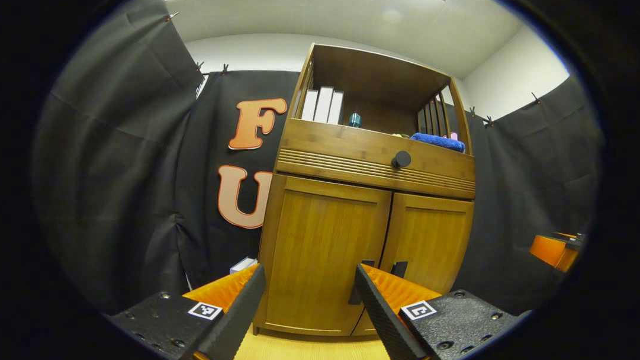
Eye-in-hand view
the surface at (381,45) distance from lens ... 180.5 centimeters.
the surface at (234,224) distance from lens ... 80.3 centimeters.
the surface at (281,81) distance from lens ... 91.0 centimeters.
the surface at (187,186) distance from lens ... 79.1 centimeters.
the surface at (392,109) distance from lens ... 87.3 centimeters.
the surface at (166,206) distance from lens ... 69.1 centimeters.
